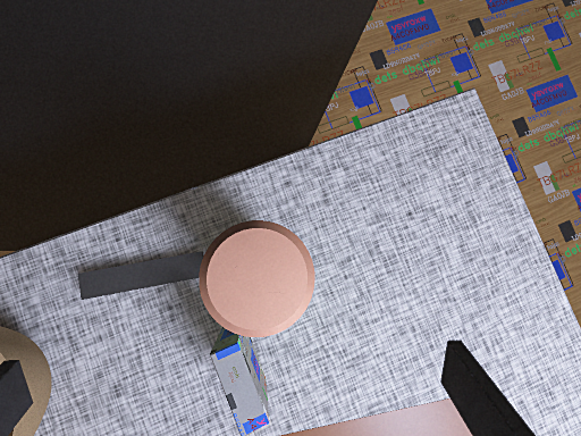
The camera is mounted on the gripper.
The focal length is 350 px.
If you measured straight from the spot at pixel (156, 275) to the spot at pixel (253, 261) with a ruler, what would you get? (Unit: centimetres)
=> about 15 centimeters
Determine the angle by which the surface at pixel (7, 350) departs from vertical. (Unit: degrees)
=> about 5 degrees
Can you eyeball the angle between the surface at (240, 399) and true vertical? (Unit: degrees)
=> about 90 degrees
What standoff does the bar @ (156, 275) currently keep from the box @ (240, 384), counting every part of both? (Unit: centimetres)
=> about 4 centimeters
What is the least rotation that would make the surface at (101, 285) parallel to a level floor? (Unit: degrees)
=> about 0 degrees
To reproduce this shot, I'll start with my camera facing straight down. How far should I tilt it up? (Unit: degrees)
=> about 8 degrees
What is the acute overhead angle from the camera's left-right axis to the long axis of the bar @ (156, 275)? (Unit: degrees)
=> about 10 degrees
